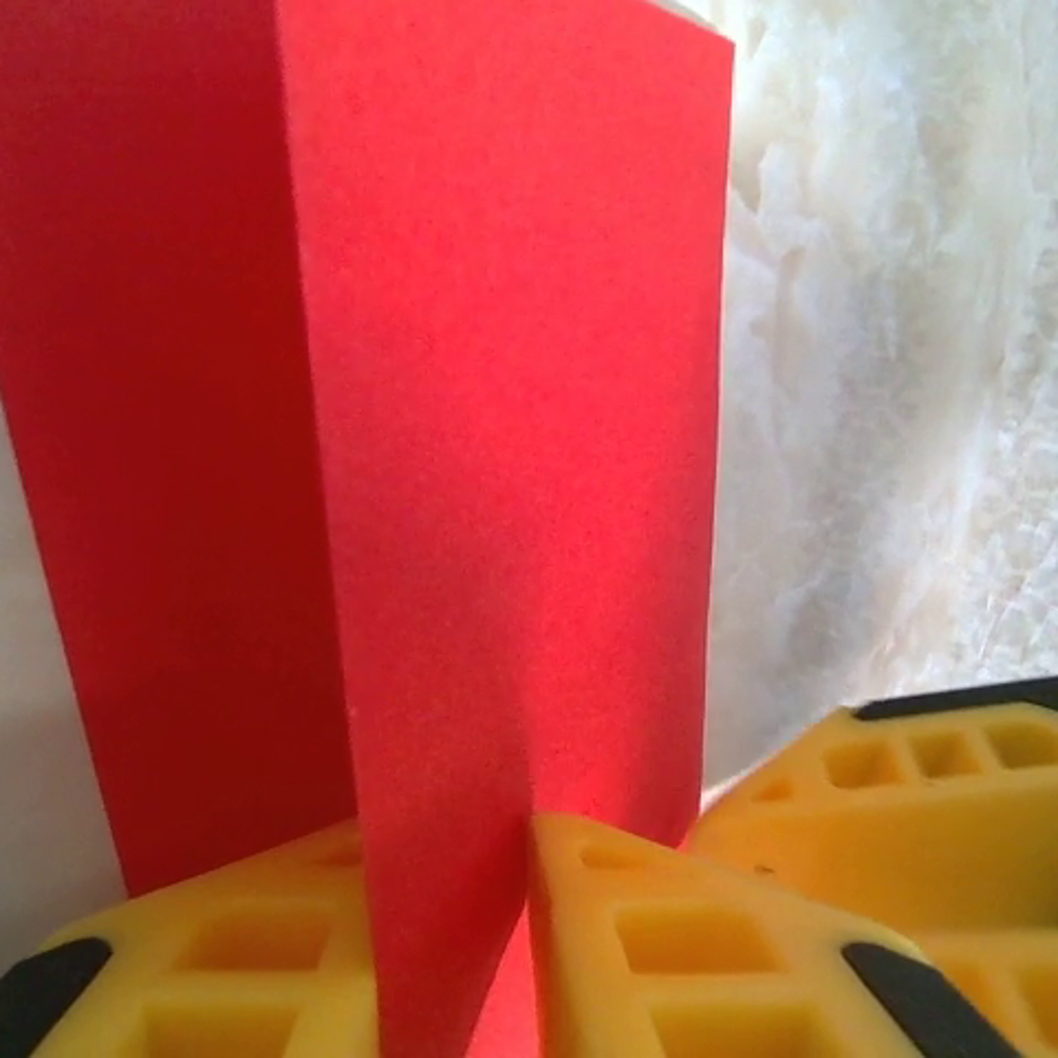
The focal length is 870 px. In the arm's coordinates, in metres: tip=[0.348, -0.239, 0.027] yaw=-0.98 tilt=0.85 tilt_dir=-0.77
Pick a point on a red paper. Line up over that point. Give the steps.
Red paper: pixel (488, 263)
Where the gripper would land: (478, 852)
Error right in the image ≈ 0.002 m
Error up in the image ≈ 0.060 m
Image right, in the arm's axes = (cos(yaw), sin(yaw)) = (cos(-0.98), sin(-0.98)) = (0.557, -0.830)
Image up, in the arm's axes = (-sin(yaw), cos(yaw)) = (0.830, 0.557)
Move = error right × image right + error up × image up = 0.002 × (0.557, -0.830) + 0.060 × (0.830, 0.557) = (0.051, 0.032) m
Goal = tip + move = (0.348, -0.239) + (0.051, 0.032) = (0.399, -0.207) m
Distance to move = √(0.051² + 0.032²) = 0.060 m
Lined up to begin with (within 0.02 m)? 0.060 ≥ 0.02, so no
